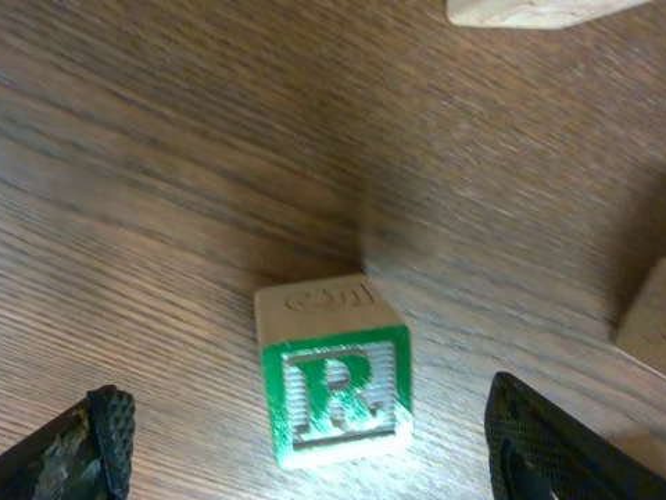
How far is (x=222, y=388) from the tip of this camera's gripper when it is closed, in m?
0.03

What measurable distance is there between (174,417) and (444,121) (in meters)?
0.11

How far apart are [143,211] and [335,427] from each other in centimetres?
6.6

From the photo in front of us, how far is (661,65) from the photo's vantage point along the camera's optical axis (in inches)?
4.92

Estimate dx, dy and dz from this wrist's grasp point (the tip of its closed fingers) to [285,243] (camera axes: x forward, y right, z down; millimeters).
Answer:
(20, -3, -36)

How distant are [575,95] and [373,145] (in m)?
0.06

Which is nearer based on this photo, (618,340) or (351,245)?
(351,245)

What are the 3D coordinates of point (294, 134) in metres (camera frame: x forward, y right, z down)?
(0.109, -0.009, -0.028)

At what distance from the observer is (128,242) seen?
0.350 ft

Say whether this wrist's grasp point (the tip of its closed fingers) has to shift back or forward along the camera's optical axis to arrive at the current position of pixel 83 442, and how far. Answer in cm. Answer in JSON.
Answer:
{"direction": "back", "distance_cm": 2.3}

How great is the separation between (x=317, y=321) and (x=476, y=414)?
0.07 m

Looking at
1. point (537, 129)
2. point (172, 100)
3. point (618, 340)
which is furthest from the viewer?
point (618, 340)

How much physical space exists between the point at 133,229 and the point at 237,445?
2.66 inches

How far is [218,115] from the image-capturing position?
104 millimetres

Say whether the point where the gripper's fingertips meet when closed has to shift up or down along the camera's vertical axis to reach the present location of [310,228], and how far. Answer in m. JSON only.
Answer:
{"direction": "up", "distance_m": 0.039}

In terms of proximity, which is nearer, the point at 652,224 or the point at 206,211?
the point at 206,211

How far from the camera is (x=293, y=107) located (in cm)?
10.7

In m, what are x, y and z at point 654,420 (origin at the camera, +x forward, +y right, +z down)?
(0.155, 0.105, 0.056)

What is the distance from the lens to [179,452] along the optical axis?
12.3cm

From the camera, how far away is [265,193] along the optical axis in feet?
0.36

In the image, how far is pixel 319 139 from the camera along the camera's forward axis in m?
0.11

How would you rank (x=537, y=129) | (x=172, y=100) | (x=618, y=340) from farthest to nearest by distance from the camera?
(x=618, y=340)
(x=537, y=129)
(x=172, y=100)

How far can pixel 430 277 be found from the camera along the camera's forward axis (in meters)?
0.13

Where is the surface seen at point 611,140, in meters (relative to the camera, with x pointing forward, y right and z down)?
(0.127, 0.074, -0.029)

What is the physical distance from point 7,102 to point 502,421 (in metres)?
0.12

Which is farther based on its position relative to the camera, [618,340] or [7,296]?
[618,340]

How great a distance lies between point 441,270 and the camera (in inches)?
4.96
